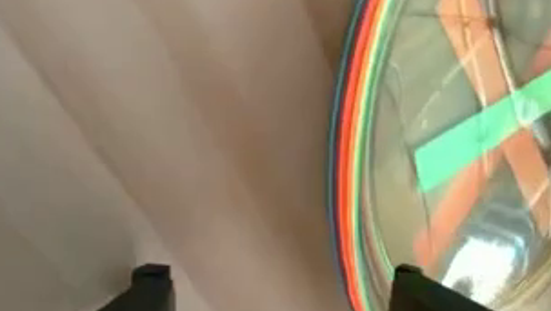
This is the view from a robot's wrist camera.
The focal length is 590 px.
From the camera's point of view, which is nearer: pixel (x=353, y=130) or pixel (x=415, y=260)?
pixel (x=353, y=130)
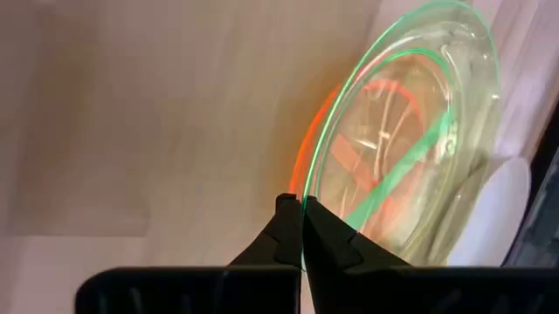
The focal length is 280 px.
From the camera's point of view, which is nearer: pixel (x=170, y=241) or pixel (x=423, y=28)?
pixel (x=170, y=241)
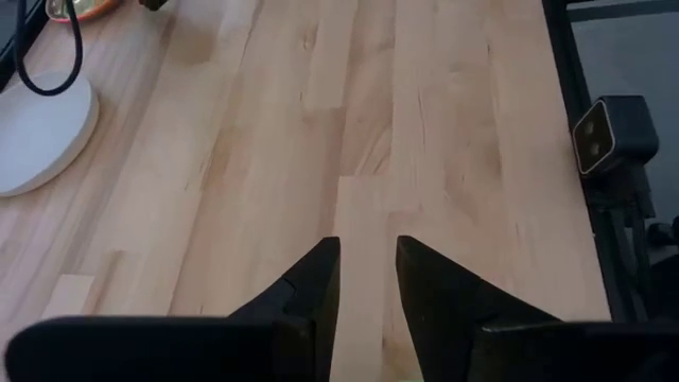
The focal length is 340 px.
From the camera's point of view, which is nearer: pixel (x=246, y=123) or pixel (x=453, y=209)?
pixel (x=453, y=209)
